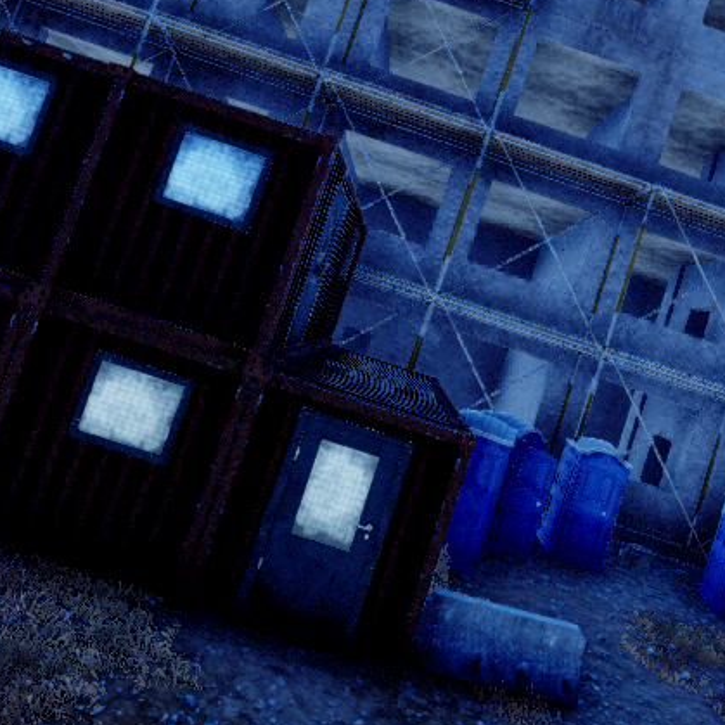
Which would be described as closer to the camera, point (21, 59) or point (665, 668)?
point (21, 59)

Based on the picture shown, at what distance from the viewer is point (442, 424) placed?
6.44 meters

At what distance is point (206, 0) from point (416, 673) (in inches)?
599

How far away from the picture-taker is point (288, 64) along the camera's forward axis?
11.9 meters

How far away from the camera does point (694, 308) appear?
15.8 metres

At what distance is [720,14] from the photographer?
1542 cm

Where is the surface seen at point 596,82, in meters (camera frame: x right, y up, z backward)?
(7.03, 8.46, -15.03)

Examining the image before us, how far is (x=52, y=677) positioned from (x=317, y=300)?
510cm

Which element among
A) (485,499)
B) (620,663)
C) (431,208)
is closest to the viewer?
(620,663)

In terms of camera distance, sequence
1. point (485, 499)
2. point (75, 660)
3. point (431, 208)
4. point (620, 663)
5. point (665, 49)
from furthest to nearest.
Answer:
point (431, 208)
point (665, 49)
point (485, 499)
point (620, 663)
point (75, 660)

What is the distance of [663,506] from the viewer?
13.9 m

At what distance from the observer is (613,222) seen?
13352 millimetres

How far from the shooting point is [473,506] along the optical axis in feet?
30.4

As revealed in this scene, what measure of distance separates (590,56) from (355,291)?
877cm

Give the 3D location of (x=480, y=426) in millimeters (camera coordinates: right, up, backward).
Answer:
(2030, -1024, -9386)

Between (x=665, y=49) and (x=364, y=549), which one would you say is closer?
(x=364, y=549)

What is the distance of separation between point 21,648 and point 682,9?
1779cm

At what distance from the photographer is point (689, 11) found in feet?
41.7

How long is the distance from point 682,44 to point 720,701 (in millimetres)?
14402

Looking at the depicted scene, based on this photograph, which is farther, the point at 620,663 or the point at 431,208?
the point at 431,208

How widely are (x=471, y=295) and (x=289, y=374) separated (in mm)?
8301

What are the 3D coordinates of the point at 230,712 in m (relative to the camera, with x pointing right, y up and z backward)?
(-1.05, -2.87, -5.24)

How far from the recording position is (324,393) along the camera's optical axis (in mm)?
6135
